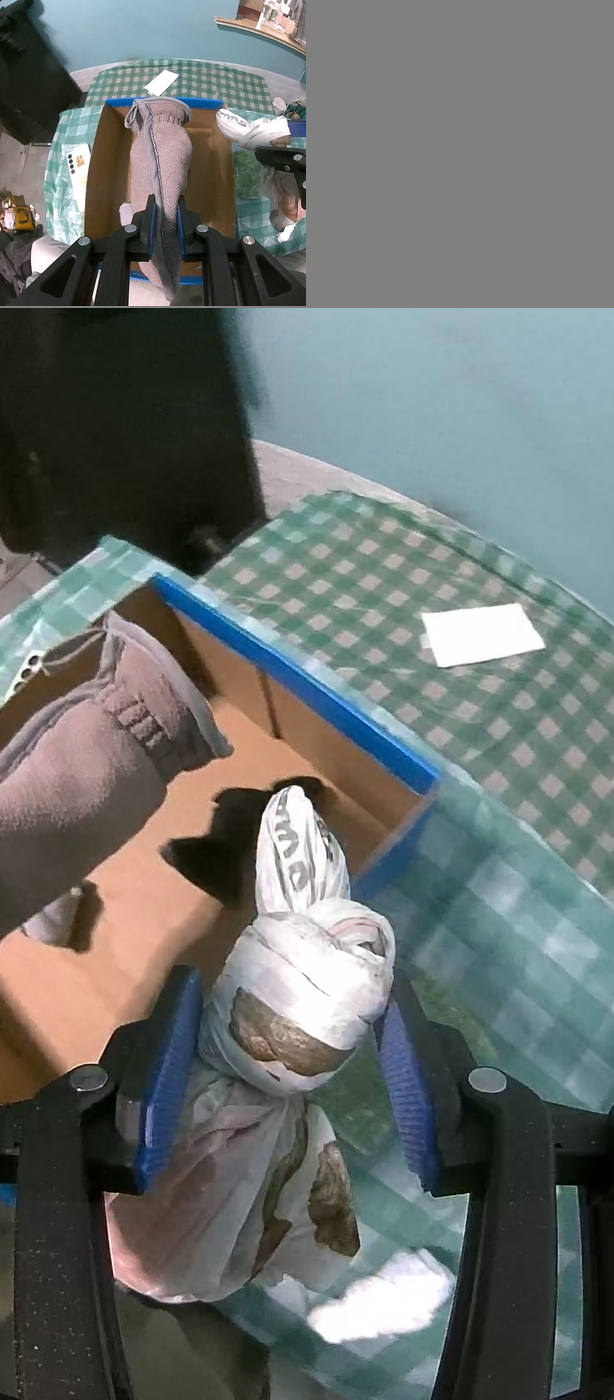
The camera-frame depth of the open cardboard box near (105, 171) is 0.29 m.
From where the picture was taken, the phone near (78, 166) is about 0.36 m away.
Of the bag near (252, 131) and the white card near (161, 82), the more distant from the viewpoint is the white card.
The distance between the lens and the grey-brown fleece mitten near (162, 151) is 0.13 m.
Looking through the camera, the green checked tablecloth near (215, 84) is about 0.79 m away.
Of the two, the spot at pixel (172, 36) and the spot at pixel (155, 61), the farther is the spot at pixel (155, 61).
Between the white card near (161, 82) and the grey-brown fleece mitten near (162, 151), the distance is 0.81 m.
